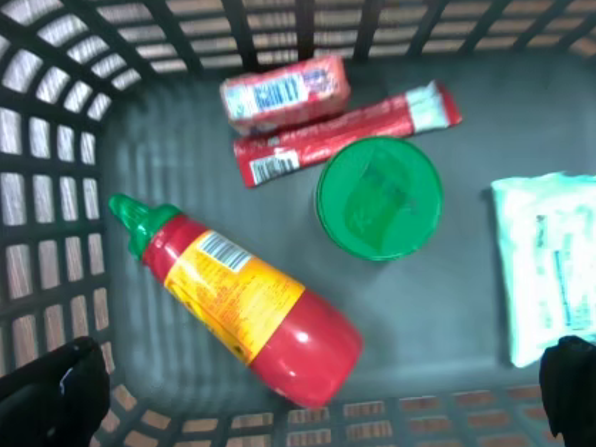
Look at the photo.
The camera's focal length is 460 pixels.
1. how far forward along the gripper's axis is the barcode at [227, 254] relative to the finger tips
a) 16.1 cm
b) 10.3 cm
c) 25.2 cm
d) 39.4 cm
a
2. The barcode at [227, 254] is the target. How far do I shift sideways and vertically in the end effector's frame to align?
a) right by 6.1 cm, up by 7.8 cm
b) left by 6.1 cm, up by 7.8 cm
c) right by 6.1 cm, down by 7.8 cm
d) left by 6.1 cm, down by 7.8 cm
d
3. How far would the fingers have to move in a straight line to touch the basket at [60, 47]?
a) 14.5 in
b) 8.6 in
b
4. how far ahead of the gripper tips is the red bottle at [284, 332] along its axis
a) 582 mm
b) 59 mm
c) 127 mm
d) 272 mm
c
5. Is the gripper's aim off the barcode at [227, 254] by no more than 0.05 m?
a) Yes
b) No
b
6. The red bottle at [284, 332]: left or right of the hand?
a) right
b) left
b
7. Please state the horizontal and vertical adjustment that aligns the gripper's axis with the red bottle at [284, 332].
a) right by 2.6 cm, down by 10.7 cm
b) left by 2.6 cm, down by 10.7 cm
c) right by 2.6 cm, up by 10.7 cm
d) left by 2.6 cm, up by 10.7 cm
b
